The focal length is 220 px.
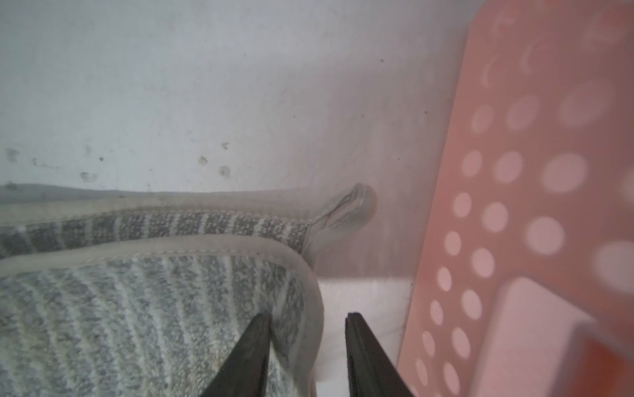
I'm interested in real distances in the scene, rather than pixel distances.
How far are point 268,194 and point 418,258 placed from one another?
83mm

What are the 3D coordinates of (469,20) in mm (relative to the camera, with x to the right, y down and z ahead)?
(67, -70, 93)

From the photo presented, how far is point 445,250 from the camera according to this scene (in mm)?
98

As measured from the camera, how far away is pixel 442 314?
3.84 inches

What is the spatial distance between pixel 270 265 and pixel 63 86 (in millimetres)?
107

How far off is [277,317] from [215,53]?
10.7 cm

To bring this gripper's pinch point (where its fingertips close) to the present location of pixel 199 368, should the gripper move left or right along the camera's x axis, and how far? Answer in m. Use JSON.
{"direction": "left", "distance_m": 0.058}

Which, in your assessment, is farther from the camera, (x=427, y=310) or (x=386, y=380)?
(x=427, y=310)

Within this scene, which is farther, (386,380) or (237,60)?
(237,60)

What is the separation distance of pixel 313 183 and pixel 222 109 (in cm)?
4.9

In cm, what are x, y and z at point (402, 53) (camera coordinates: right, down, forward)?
(3.9, -5.8, 9.5)

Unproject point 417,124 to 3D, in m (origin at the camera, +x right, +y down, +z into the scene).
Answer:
(0.049, -0.031, 0.101)

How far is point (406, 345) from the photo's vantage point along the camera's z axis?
0.400 ft

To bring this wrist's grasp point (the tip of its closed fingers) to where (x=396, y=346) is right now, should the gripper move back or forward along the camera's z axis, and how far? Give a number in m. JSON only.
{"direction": "forward", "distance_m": 0.031}

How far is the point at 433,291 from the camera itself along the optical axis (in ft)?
0.344

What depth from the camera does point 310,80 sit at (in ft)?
0.310

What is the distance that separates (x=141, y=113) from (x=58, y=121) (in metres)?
0.033

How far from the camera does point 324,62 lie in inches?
3.68

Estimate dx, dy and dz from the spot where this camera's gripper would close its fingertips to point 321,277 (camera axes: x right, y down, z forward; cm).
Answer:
(0.5, -1.3, 2.0)

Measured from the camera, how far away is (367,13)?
9.1cm

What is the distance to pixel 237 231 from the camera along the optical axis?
0.103 meters

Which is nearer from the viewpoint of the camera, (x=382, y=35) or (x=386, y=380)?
(x=386, y=380)

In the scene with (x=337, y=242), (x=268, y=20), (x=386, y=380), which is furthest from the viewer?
(x=337, y=242)

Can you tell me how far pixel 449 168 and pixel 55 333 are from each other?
0.185 m

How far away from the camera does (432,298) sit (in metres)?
0.104

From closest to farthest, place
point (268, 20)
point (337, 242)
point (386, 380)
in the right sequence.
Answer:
point (386, 380) → point (268, 20) → point (337, 242)

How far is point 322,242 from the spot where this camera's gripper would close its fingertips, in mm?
33
